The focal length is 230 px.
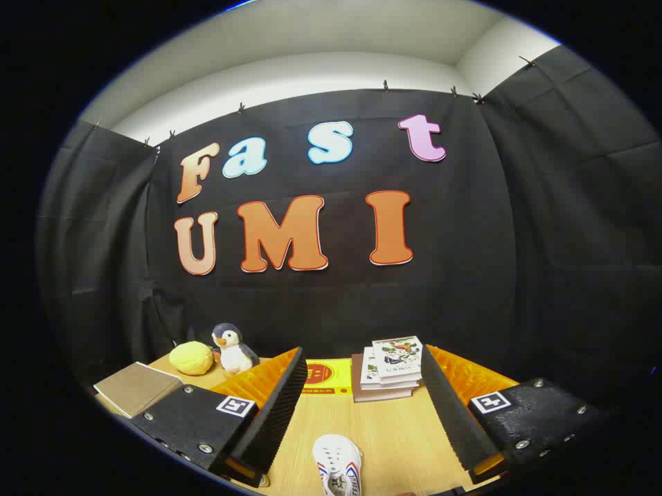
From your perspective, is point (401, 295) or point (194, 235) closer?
point (401, 295)

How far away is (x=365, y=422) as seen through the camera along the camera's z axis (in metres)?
0.364

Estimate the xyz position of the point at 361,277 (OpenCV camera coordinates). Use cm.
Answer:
(10.8, 12.4, 81.1)

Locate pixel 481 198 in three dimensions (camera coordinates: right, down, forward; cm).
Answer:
(56.9, -23.1, 71.8)

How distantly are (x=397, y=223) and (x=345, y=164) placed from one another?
33.0 centimetres

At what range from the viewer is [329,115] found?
0.856 metres

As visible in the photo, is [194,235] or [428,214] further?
[194,235]

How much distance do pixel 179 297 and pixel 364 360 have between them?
3.202 ft

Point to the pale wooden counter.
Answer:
(396, 428)

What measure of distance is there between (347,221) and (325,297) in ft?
1.080

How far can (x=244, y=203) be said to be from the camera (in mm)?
895

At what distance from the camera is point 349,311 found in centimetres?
81.4

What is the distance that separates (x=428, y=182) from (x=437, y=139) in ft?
0.821

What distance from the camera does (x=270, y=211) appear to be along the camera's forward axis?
0.865m

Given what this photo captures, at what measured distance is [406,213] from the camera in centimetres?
79.0

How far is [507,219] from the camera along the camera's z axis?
2.243 ft

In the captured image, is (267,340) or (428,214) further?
(267,340)

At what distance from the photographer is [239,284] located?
0.890 metres
